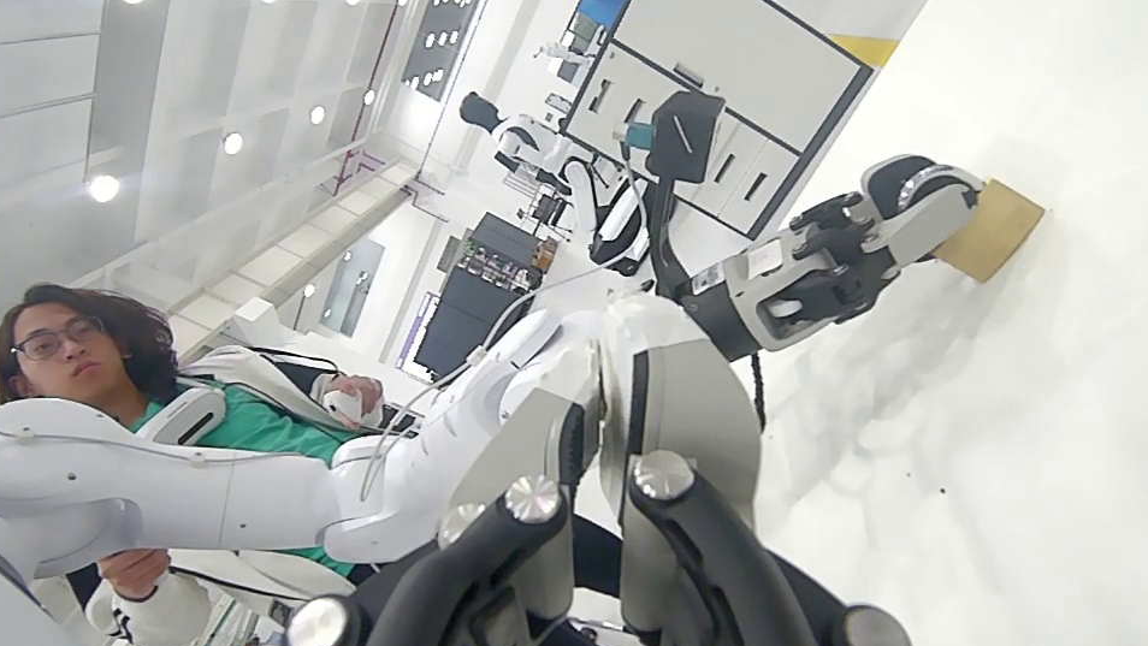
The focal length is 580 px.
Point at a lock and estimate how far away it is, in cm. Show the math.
Position in the image: (1000, 232)
Opposite edges: (961, 272), (1018, 193)
Size in pixels = sqrt((1018 - 961)^2 + (272 - 193)^2) = 97 px
Physical size ≈ 4.5 cm
Distance from the camera = focal length * physical size / size in pixels = 580 * 4.5 / 97 = 26.9 cm
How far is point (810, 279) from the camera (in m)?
0.284
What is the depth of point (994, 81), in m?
0.346
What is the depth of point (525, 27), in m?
5.800
